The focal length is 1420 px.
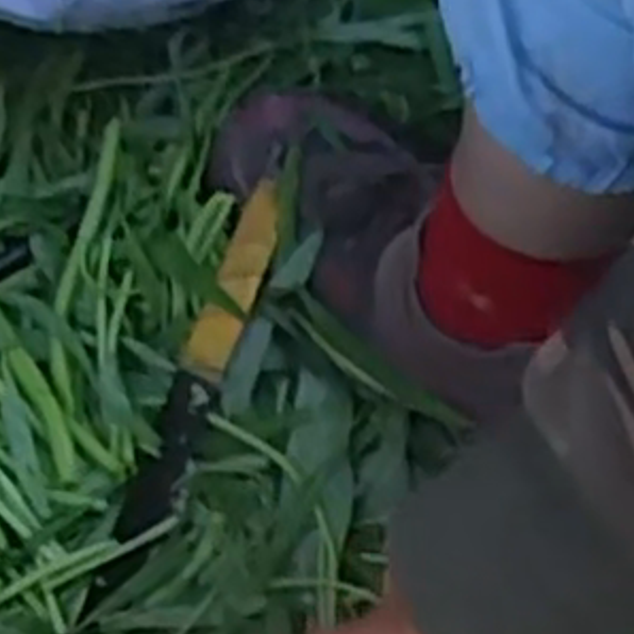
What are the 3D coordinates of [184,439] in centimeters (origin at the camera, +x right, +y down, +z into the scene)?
(-6.1, 5.6, 65.0)

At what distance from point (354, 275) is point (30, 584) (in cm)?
20.4

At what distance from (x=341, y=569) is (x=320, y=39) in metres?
0.319

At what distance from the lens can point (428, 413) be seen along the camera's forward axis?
0.636m

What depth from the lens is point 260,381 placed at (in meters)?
0.673

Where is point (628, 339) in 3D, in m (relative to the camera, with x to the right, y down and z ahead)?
(0.073, 0.006, 0.342)

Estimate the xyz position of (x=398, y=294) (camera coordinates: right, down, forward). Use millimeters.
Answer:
(36, -10, 643)

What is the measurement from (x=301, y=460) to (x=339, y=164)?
0.168 metres

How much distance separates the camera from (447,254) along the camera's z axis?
1.936 feet

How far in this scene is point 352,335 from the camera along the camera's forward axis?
0.664 meters

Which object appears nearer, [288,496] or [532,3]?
[532,3]

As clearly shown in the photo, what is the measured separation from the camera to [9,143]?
0.748 meters

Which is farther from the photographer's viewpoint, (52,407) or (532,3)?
(52,407)

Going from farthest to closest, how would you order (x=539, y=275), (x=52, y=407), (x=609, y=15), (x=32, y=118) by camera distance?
(x=32, y=118)
(x=52, y=407)
(x=539, y=275)
(x=609, y=15)

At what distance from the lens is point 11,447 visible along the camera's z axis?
642 millimetres

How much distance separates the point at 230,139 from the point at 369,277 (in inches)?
4.91

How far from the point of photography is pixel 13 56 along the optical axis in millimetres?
771

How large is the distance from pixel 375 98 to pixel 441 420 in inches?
8.49

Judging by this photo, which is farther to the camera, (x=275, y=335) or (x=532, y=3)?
(x=275, y=335)

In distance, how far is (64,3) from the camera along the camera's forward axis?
66.0 centimetres

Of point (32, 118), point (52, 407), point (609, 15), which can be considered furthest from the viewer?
point (32, 118)

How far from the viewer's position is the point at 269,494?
2.056 feet

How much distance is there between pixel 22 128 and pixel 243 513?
0.858 ft
